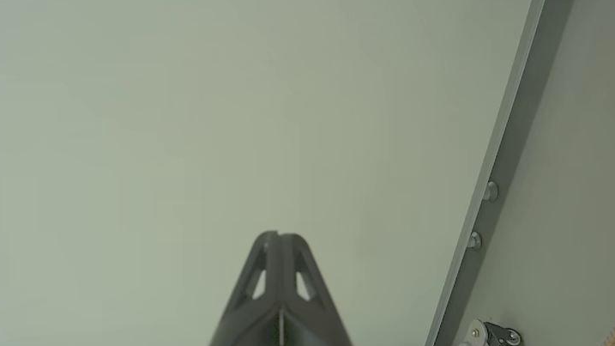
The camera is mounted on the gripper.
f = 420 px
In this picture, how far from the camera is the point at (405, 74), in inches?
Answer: approximately 25.7 in
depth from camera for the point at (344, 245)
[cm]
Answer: approximately 77.2 cm
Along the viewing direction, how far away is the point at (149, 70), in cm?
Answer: approximately 58.0 cm
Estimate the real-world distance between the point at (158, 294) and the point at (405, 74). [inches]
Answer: approximately 22.1 in
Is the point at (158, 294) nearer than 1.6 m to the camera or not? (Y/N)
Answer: Y
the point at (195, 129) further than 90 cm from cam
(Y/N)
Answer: N
